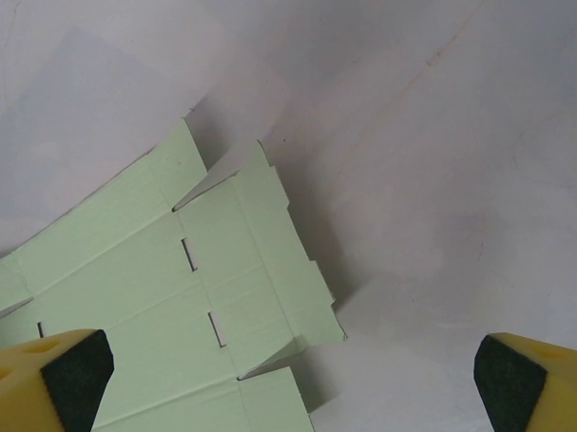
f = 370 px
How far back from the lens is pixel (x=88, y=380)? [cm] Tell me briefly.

Pixel (x=88, y=380) sits 8.6 cm from the camera.

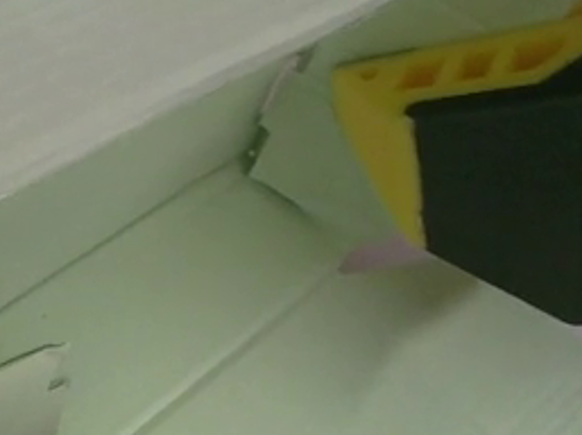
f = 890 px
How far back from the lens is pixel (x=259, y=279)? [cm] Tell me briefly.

Pixel (x=259, y=279) sits 22.8 cm from the camera.

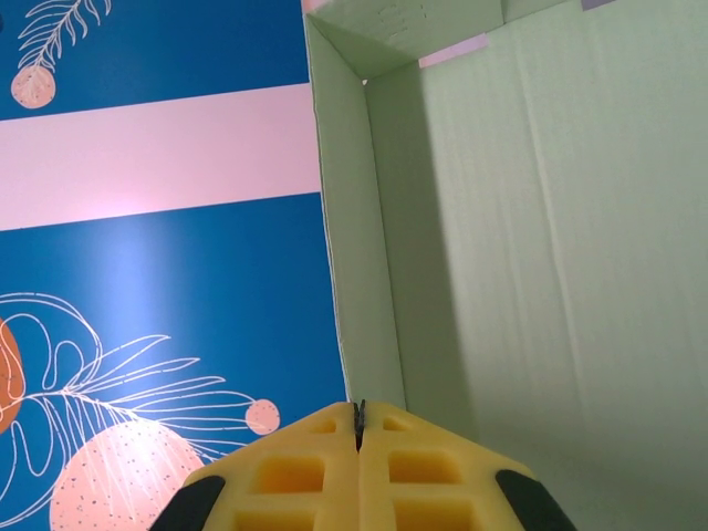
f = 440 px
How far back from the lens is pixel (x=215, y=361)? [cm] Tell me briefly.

Pixel (x=215, y=361) sits 45.7 cm from the camera.

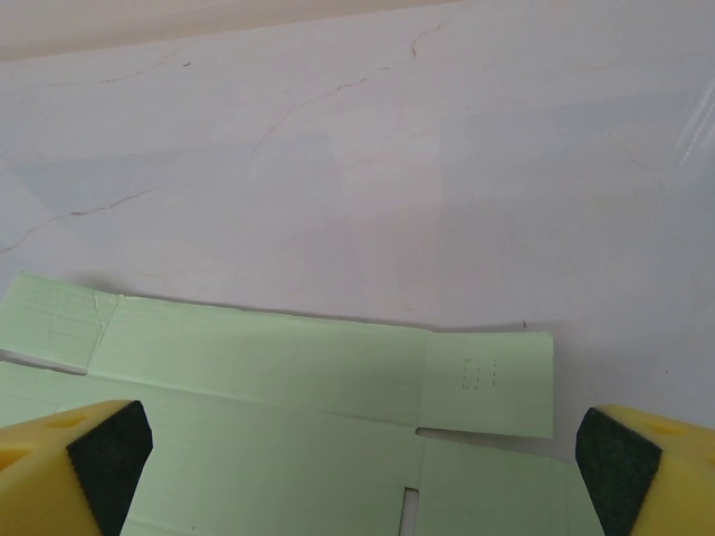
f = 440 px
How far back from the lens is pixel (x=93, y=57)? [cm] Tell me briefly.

Pixel (x=93, y=57) sits 40.6 cm from the camera.

